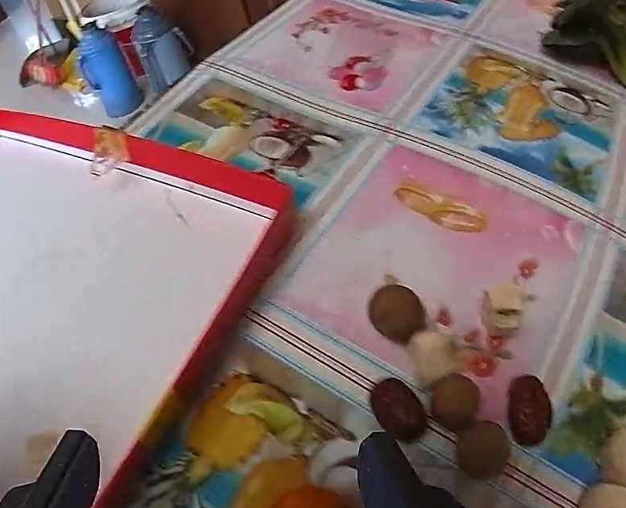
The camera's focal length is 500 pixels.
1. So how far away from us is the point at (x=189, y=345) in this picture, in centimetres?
That's 22.0 cm.
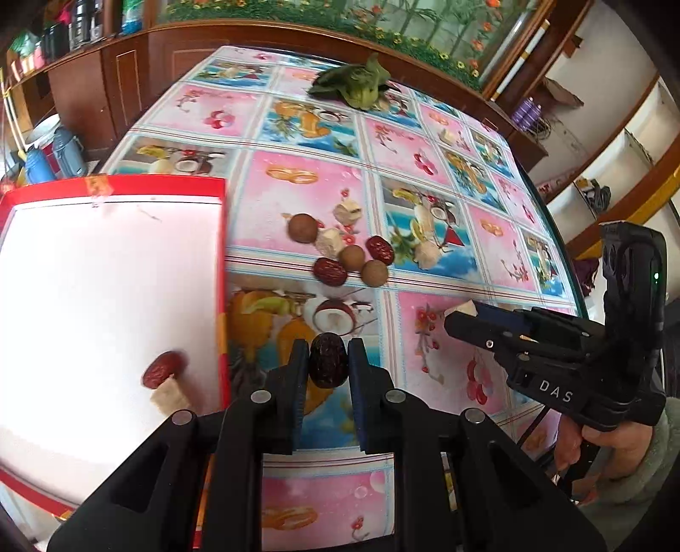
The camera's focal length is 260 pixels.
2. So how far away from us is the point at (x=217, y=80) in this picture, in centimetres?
That's 30.4 cm.
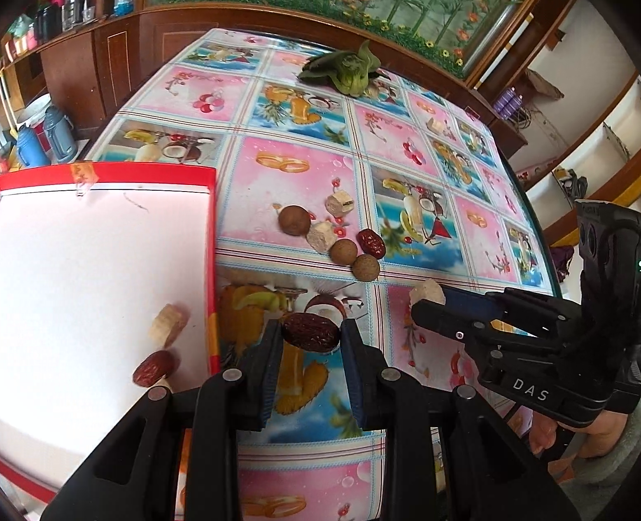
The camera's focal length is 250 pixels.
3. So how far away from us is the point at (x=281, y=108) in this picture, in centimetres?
That's 27.9 cm.
